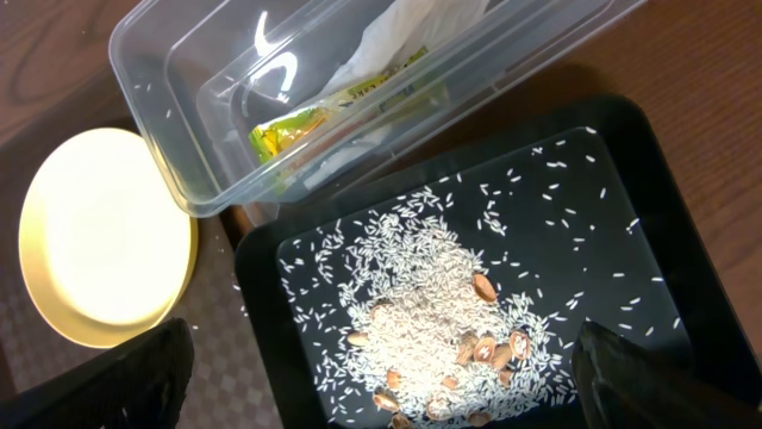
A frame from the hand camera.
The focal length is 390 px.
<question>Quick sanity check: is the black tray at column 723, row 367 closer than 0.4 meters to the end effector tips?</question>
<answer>yes</answer>
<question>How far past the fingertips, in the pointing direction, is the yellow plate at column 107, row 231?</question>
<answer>0.23 meters</answer>
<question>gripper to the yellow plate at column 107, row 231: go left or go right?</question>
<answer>left</answer>
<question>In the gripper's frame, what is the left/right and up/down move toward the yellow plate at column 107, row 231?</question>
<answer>left 0.24 meters; down 0.09 meters</answer>
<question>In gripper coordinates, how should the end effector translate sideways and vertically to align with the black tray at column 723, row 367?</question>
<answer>right 0.19 meters; down 0.09 meters</answer>
